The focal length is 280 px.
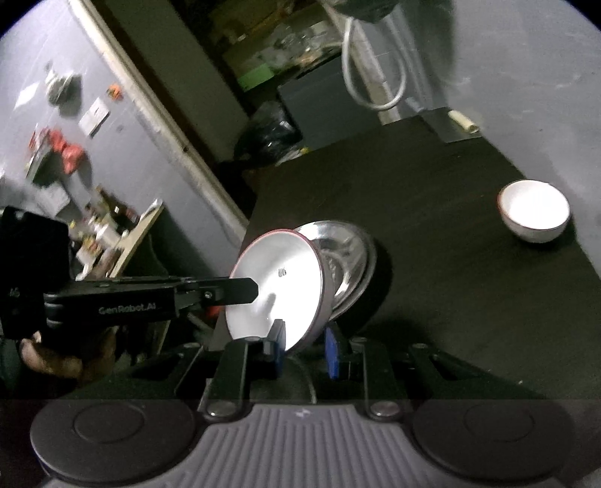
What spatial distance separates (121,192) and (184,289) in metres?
1.212

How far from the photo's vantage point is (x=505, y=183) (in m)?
0.300

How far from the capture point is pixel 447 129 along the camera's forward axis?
0.446 meters

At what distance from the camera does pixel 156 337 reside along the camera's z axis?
1102mm

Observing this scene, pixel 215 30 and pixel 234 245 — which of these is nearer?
pixel 234 245

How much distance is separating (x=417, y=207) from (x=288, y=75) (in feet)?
5.904

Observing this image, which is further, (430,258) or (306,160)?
(306,160)

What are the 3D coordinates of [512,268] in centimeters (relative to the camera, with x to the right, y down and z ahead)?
(21.0, 0.9, 22.6)

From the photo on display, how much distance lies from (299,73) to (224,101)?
949mm

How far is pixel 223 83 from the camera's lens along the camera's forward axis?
1715 millimetres

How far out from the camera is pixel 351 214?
0.411m

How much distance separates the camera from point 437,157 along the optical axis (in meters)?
0.408

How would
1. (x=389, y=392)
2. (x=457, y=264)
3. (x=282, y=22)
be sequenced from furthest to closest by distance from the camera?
(x=282, y=22) → (x=457, y=264) → (x=389, y=392)

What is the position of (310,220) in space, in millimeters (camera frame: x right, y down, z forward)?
(9, -64, 449)

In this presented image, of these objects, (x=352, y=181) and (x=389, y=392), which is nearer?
(x=389, y=392)

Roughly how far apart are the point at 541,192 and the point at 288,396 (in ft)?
1.148

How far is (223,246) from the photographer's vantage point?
4.053 ft

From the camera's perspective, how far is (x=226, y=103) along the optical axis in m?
1.777

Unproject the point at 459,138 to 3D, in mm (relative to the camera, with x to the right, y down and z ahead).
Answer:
(277, -219, 413)

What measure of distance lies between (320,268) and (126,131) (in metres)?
1.103

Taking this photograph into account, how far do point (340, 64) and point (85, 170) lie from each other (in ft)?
4.093

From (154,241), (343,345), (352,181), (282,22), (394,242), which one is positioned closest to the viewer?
(343,345)

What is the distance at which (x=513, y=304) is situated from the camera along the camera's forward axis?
205mm
